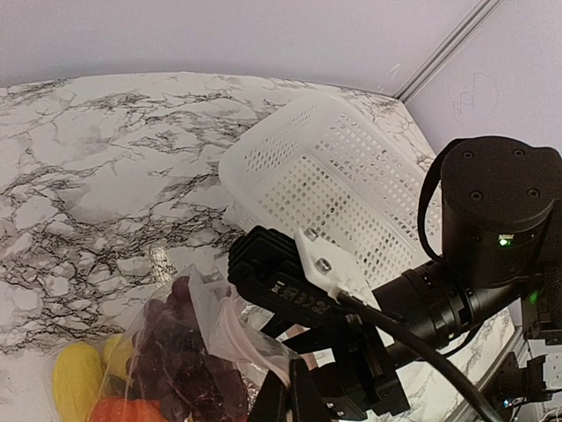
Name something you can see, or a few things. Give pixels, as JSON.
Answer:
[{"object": "pinkish zip strip", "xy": [228, 338]}]

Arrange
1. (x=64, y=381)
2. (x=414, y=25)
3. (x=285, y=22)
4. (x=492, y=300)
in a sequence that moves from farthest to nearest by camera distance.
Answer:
(x=414, y=25), (x=285, y=22), (x=64, y=381), (x=492, y=300)

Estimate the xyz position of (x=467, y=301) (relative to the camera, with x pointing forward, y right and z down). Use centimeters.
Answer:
(14.7, 10.6, 5.0)

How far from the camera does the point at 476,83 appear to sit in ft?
1.973

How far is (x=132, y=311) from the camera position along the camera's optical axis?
27.0cm

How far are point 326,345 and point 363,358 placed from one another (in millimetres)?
23

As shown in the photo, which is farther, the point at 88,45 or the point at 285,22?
the point at 285,22

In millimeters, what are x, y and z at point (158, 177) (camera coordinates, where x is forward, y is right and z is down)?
(353, -164, -51)

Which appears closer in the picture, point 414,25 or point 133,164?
point 133,164

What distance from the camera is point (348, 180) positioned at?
48.2 centimetres

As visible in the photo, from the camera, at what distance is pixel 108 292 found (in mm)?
268

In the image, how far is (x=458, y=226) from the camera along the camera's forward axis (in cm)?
11.9

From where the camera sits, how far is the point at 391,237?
479mm

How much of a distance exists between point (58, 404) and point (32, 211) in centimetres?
21.8

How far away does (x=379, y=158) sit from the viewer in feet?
1.443

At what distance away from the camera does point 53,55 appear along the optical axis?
1.039 ft

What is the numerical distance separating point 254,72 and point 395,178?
1.126 ft

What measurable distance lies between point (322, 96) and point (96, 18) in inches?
14.47
